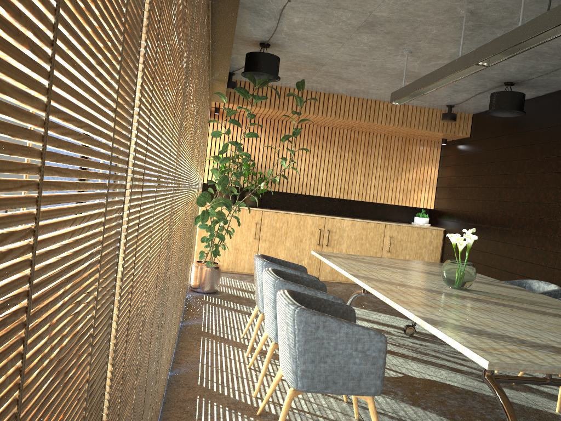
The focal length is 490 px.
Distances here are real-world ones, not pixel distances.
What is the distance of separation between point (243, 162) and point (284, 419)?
5.19 meters

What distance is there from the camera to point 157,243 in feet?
6.02

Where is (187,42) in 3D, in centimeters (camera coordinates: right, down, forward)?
(-43, -77, 224)

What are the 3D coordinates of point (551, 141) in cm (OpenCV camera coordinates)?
(387, -98, 693)

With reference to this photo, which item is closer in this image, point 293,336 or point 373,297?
point 293,336

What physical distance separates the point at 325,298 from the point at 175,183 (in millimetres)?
1795

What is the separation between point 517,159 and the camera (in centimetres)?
766

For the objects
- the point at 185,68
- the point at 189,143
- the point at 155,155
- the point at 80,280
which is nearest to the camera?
the point at 80,280

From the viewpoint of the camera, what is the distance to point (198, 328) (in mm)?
5385

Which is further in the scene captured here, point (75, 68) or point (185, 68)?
point (185, 68)

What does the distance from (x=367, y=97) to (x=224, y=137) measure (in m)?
2.98

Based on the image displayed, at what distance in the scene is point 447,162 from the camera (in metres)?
9.95

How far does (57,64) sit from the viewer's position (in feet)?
1.72

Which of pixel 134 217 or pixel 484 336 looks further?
pixel 484 336

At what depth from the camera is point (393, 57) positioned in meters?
6.25

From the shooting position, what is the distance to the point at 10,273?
0.46m

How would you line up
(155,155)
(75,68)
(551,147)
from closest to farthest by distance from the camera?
(75,68)
(155,155)
(551,147)

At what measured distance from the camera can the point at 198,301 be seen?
21.8ft

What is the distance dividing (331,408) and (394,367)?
4.43 feet

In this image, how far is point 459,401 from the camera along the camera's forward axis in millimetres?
4132

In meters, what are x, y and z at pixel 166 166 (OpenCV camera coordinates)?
(-0.44, -0.17, 1.87)

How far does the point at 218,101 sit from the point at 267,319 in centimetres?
539

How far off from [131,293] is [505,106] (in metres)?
6.59
